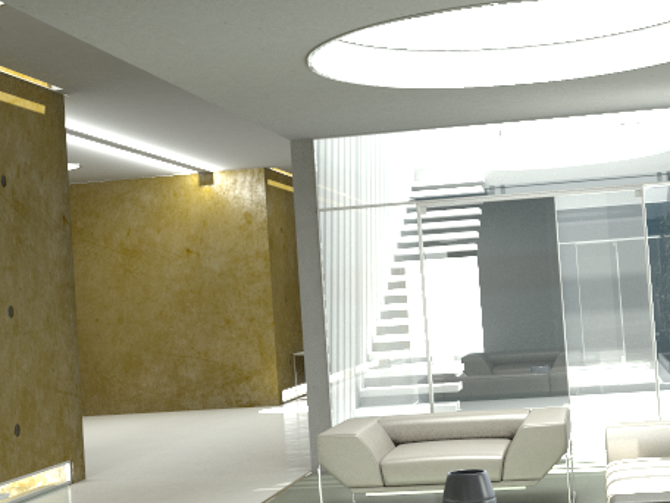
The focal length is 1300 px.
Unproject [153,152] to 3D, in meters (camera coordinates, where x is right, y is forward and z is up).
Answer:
(-2.17, 15.69, 1.19)

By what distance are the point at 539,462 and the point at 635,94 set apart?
10.3ft

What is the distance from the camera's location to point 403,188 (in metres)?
10.5

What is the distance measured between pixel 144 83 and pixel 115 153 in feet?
15.4

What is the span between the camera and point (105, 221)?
1853 centimetres

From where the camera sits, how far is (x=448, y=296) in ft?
33.9

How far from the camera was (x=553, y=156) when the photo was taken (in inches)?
404

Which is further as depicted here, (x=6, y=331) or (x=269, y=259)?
(x=269, y=259)

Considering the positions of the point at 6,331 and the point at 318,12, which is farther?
the point at 6,331

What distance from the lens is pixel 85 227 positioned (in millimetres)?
18588

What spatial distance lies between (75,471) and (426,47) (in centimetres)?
494

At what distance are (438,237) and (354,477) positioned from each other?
3.11m

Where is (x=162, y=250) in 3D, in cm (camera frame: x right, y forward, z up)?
(-242, 1836, 1)

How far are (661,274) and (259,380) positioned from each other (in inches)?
223

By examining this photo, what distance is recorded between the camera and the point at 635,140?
10132 mm

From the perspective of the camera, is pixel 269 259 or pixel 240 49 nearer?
pixel 240 49

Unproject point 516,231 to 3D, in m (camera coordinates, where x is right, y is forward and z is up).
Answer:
(1.44, 10.26, 0.16)

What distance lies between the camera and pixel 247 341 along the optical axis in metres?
18.1

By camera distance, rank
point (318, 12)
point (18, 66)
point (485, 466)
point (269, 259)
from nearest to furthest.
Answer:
point (318, 12) < point (485, 466) < point (18, 66) < point (269, 259)

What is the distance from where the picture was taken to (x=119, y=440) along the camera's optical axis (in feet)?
47.6

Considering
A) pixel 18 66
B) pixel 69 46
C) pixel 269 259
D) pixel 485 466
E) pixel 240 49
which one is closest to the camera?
pixel 240 49

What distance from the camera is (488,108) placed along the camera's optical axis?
9540 millimetres

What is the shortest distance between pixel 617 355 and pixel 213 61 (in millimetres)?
4521
